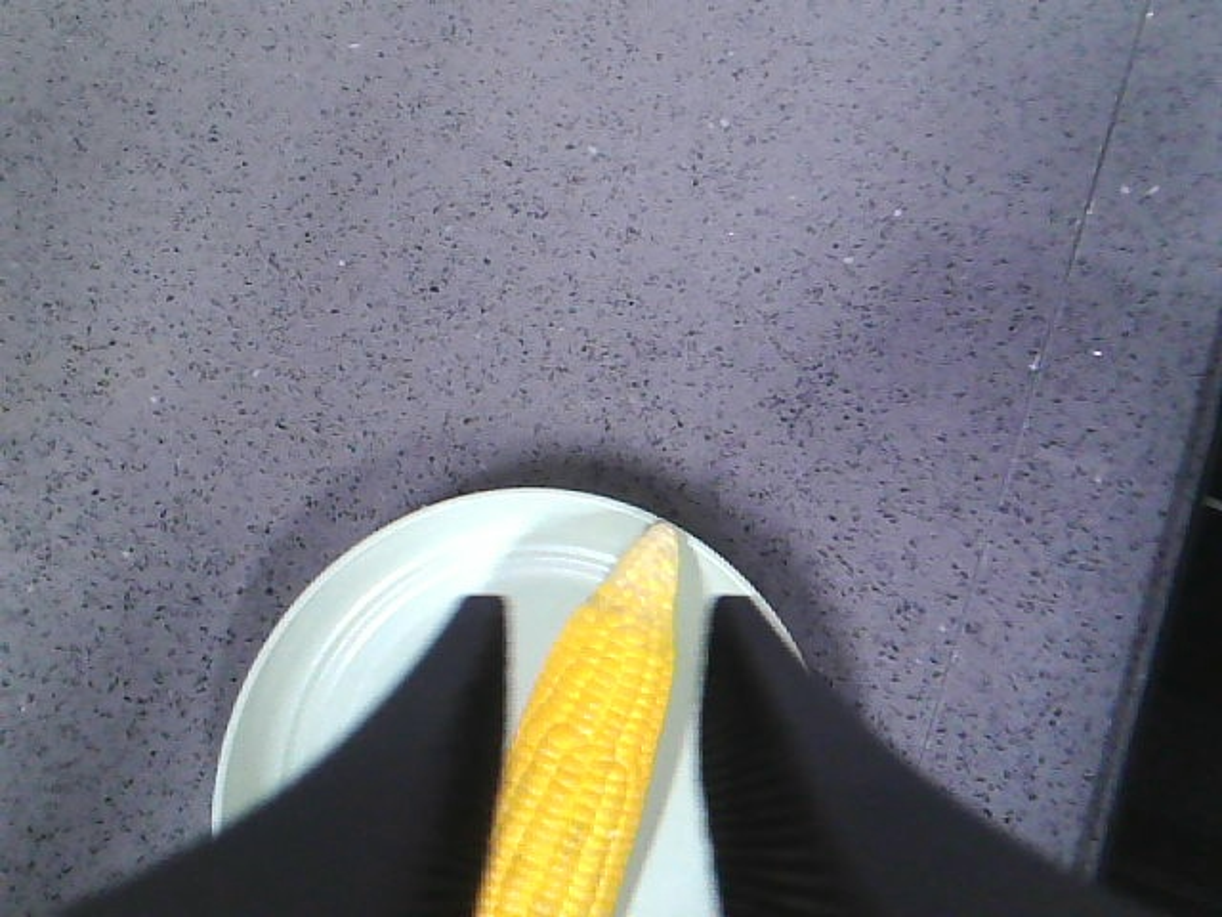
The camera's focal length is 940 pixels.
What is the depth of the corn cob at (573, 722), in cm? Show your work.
Physical span ~ 4.2 cm
Opposite edges: (523, 711), (659, 743)
Span in the image = sqrt((659 - 523)**2 + (743 - 711)**2) = 140 px
Depth = focal length * physical span / span in the image = 940 * 4.2 / 140 = 28.2 cm
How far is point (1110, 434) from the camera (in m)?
0.338
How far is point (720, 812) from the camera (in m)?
0.103
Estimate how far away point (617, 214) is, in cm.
36.8
